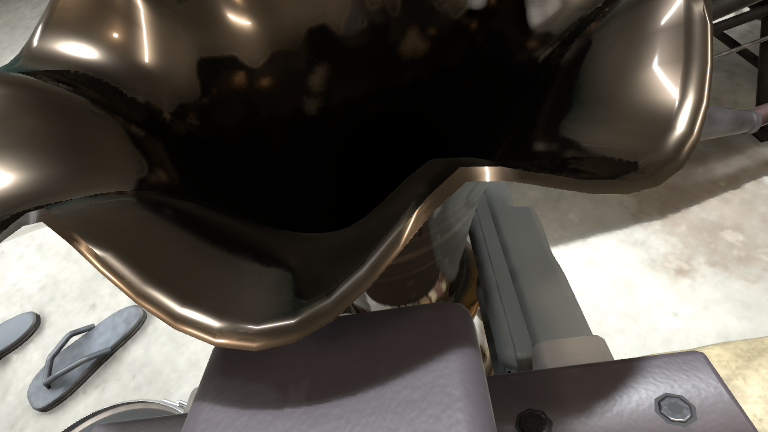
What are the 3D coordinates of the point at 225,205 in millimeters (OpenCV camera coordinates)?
(-28, -2, 86)

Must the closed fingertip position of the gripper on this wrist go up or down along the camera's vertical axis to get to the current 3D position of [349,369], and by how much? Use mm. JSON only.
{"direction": "down", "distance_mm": 17}

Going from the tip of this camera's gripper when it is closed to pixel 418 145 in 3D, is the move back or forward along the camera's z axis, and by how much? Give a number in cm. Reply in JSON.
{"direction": "back", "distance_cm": 3.1}

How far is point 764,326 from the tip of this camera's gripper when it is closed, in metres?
0.827

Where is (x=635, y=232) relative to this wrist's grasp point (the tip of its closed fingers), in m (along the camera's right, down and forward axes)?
(0.444, 0.031, 0.705)

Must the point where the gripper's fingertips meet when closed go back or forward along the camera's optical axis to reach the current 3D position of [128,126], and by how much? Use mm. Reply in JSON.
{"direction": "back", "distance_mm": 79}

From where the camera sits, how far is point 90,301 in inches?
39.60

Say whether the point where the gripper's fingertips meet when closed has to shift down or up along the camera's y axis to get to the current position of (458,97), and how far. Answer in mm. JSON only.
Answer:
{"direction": "up", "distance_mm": 25}

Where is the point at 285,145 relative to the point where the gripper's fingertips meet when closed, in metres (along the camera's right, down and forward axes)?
(-0.028, -0.016, -0.040)

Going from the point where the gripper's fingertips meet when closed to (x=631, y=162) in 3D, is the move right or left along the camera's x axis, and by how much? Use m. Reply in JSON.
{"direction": "right", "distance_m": 0.020}

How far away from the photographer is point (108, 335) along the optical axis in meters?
0.924

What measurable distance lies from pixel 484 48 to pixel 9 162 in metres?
0.084

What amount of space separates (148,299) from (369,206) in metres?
0.102

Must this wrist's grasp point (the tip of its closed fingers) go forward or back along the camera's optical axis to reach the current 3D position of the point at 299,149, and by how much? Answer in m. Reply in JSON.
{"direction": "back", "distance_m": 0.036}

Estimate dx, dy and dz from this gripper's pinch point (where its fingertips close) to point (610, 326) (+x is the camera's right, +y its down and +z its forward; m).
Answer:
(0.358, 0.178, 0.617)

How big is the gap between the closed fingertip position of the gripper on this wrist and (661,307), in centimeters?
77.5

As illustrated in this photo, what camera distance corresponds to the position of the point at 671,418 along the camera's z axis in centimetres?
6.1

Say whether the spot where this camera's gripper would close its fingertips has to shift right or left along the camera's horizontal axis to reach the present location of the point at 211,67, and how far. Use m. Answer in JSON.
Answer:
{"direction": "left", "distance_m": 0.041}

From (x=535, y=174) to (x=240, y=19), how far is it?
0.089m

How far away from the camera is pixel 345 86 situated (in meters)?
0.121
